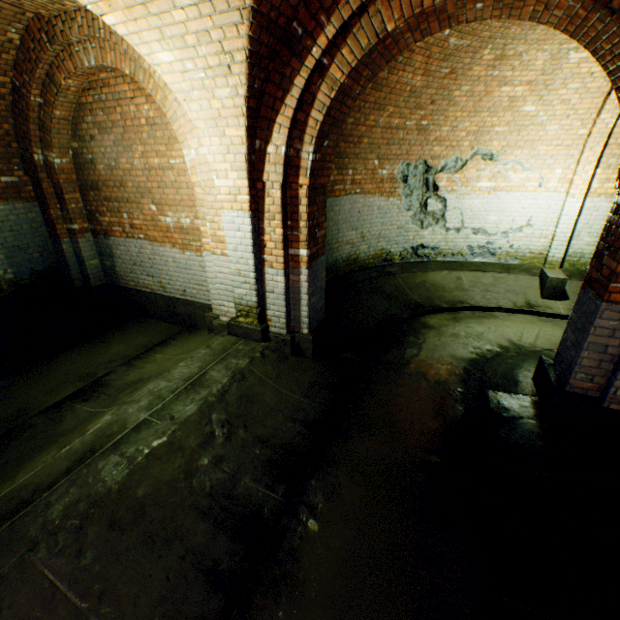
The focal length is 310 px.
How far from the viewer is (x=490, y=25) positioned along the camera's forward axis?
181 inches

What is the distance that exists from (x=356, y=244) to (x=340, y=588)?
585 centimetres

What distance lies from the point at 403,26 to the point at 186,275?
4670 millimetres

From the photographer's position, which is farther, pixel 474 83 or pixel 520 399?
pixel 474 83

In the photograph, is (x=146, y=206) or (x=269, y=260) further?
(x=146, y=206)

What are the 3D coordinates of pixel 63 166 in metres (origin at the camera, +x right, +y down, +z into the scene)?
(-4.50, -2.63, 5.66)

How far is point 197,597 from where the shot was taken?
217 cm

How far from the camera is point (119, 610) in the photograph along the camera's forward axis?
6.79 feet

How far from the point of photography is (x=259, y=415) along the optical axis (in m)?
3.66

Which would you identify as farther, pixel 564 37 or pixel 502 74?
pixel 502 74

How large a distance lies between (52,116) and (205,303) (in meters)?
3.92

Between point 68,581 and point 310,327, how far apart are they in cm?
348

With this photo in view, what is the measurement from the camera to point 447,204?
732 cm

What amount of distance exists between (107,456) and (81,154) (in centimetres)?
551

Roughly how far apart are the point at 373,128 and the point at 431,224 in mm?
2777

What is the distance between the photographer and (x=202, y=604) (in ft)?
7.04

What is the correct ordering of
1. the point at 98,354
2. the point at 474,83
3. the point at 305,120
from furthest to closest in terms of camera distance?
1. the point at 474,83
2. the point at 98,354
3. the point at 305,120

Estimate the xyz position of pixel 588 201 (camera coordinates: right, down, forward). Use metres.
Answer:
(5.98, -2.32, 6.65)

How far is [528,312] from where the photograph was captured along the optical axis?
21.7ft

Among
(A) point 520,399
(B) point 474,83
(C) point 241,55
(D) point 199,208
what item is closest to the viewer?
(C) point 241,55

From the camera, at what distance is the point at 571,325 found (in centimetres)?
366

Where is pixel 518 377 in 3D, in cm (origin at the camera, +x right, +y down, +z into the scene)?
(297, 96, 441)

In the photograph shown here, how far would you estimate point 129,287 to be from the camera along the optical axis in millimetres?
6531
